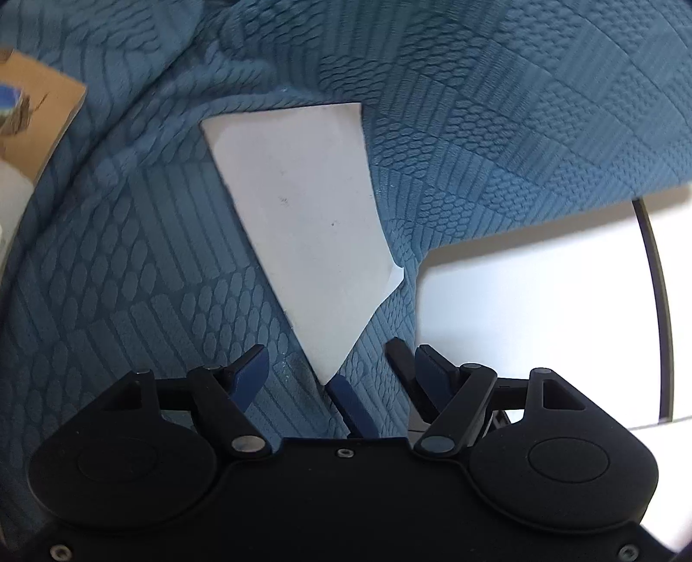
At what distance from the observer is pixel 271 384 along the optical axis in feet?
0.628

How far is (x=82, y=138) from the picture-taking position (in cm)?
10.4

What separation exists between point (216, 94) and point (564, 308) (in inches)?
18.24

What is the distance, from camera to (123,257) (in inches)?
4.91

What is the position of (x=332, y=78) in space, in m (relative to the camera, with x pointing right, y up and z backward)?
(-0.009, 0.160, -0.233)

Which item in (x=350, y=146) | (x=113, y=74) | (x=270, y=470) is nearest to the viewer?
(x=270, y=470)

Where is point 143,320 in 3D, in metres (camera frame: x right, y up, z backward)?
(-0.093, -0.022, -0.130)

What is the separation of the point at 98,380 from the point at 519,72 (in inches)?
13.07

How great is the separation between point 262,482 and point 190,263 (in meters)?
0.133

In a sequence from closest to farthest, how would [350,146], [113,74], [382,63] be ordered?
[113,74]
[382,63]
[350,146]

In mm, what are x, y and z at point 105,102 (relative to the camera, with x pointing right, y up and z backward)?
(-116, 83, -110)

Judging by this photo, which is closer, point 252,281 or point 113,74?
point 113,74

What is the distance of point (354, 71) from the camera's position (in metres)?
0.229

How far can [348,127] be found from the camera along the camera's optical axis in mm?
268

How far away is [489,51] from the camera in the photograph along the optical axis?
185mm

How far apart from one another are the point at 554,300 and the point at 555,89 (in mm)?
293

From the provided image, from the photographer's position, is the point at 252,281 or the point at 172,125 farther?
the point at 252,281

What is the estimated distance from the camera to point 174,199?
0.496 feet

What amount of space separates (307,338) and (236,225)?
0.302 ft

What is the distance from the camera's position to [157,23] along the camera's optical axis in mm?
127

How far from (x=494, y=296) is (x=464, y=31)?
36.4 centimetres

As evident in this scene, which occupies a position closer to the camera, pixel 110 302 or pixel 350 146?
pixel 110 302

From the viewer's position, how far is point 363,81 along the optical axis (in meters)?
0.238
